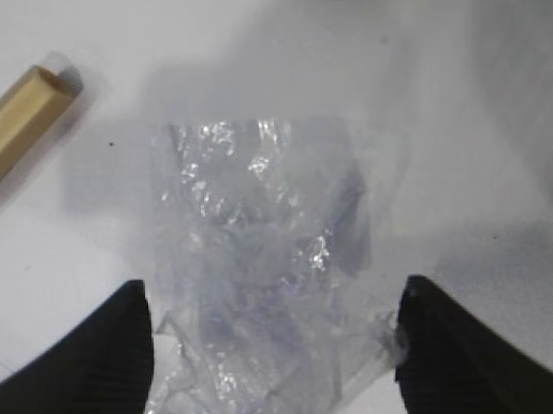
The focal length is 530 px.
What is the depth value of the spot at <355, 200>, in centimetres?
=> around 13.7 centimetres
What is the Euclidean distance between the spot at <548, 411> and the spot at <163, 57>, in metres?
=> around 0.112 metres
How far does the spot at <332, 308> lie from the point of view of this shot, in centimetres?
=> around 14.2 centimetres
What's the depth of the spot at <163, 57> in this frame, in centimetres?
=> around 13.5 centimetres
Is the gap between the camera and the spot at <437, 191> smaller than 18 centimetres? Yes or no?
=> yes
